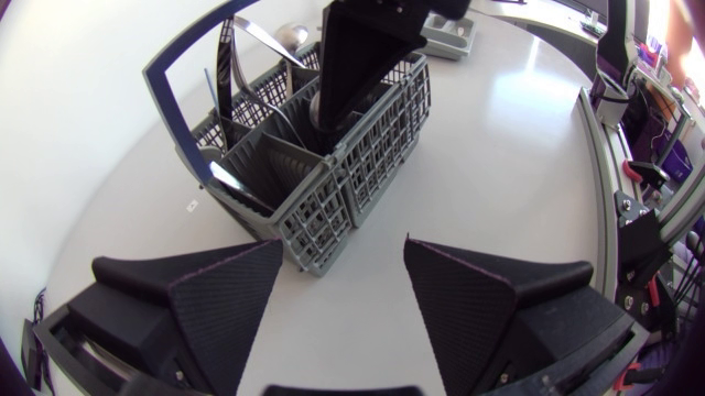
Need to know the nearer one: the point at (434, 224) or the point at (286, 232).
A: the point at (434, 224)
B: the point at (286, 232)
Answer:
B
From this vantage point, how far off is the point at (187, 138)?
A: 130 millimeters
B: 83 millimeters
C: 53 millimeters
Answer:
A
80 millimeters — is the point at (225, 124) closer than that to the camera?
A: Yes
B: No
Answer:
B
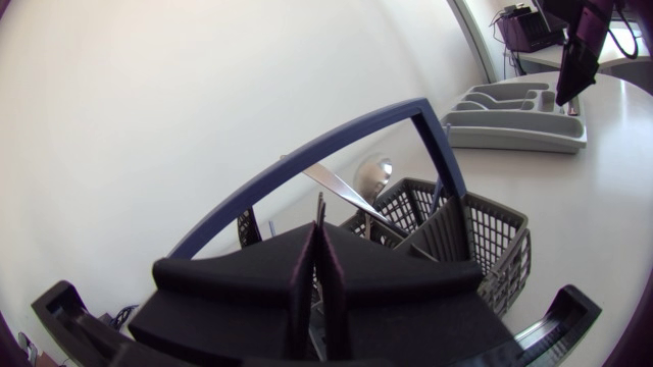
Need to know the nearer one: the point at (415, 199) or the point at (269, 208).
A: the point at (415, 199)
B: the point at (269, 208)
Answer:
A
From this vantage point, how far off is the spoon at pixel (378, 167)?
A: 234 millimeters
B: 89 millimeters
C: 55 millimeters
D: 145 millimeters
Answer:
A
100 millimeters — is the silver knife blade at pixel (342, 188) closer than that to the camera?
A: Yes
B: No
Answer:
B
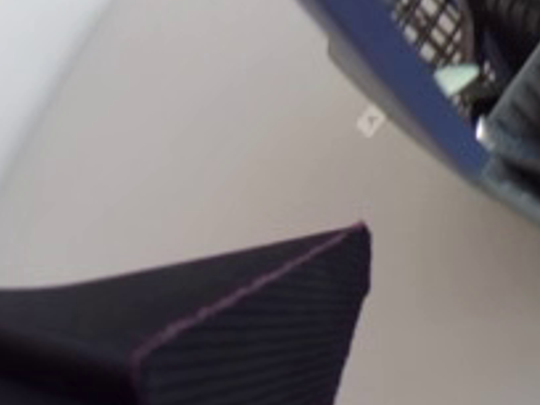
Need to know the nearer one: the point at (459, 363) or the point at (93, 202).
A: the point at (93, 202)
B: the point at (459, 363)
Answer:
B
From this vantage point, how far off is the point at (311, 363)?
A: 182 millimeters
B: 87 millimeters
Answer:
B
390 millimeters — is the point at (435, 361) closer than that to the camera?
A: Yes
B: No
Answer:
A
